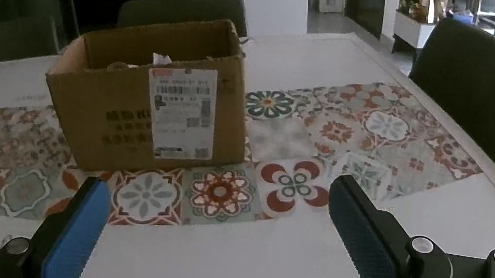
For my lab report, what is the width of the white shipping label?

74 mm

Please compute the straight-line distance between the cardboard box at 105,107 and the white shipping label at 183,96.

94 mm

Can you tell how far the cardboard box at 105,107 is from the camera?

360 mm

